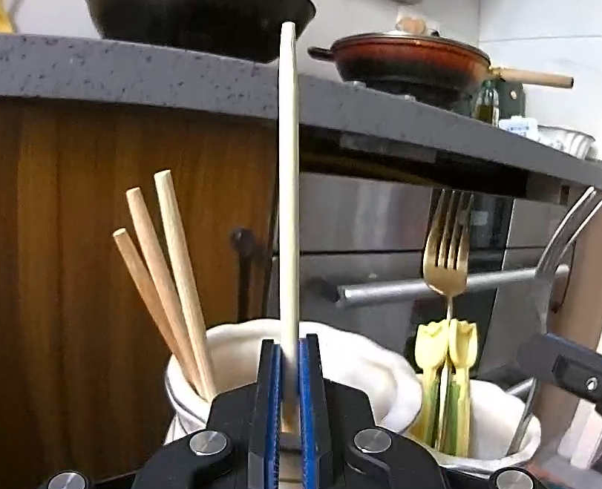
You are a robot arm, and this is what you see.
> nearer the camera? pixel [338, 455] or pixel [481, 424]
Pixel [338, 455]
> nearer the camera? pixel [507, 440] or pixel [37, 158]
Pixel [507, 440]
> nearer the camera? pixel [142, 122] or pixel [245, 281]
Pixel [142, 122]
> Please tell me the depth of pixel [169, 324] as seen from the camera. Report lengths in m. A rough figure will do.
0.13 m
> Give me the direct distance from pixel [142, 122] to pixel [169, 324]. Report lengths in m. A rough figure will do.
0.25 m
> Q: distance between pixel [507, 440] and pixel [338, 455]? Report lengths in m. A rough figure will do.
0.15 m
